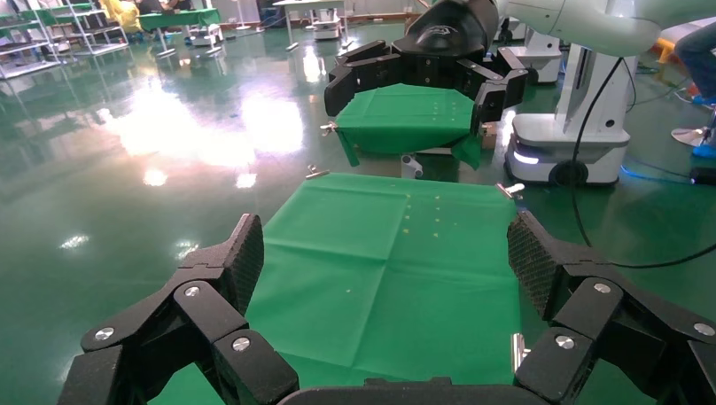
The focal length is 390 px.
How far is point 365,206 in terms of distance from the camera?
0.811 metres

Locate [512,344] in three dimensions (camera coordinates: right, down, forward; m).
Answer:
(0.218, 0.200, 0.538)

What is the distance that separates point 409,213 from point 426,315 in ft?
0.871

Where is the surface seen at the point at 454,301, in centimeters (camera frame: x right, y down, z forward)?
(15.1, 15.6, 60.2)

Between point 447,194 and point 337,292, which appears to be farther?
point 447,194

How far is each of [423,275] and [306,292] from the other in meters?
0.197

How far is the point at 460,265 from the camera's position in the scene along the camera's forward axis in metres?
0.672

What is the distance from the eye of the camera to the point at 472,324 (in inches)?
22.24

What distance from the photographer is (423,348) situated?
0.527m

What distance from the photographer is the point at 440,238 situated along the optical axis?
729 mm

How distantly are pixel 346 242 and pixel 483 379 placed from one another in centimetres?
32.6

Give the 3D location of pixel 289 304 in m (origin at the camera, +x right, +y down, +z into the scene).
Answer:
(-0.104, 0.155, 0.584)

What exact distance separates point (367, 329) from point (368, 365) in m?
0.059

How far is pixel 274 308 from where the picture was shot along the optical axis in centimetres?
57.6

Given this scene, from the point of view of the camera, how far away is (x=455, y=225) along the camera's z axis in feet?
2.510

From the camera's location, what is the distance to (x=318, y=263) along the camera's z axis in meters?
0.662

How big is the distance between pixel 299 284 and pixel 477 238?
34.6cm

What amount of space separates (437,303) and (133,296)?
108.4 centimetres

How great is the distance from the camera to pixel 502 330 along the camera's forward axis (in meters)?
0.559
